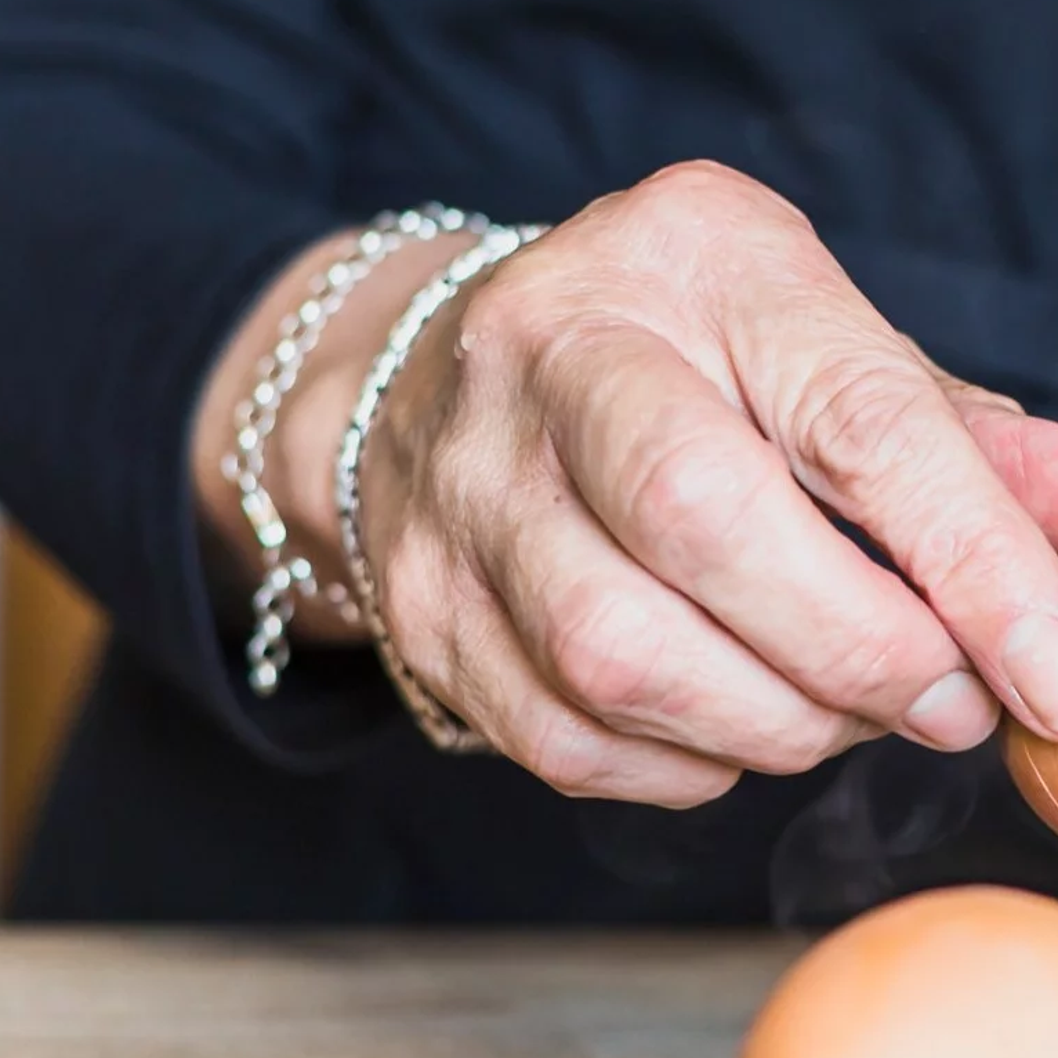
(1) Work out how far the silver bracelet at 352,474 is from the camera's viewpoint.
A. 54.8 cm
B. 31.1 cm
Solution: A
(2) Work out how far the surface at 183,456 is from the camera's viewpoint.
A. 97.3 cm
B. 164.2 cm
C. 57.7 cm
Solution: C
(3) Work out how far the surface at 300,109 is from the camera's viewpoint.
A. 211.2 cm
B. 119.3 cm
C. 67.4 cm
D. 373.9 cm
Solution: C
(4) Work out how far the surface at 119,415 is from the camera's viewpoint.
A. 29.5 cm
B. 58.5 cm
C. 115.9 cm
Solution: B
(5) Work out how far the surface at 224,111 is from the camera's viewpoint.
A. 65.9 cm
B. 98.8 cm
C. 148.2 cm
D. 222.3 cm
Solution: A
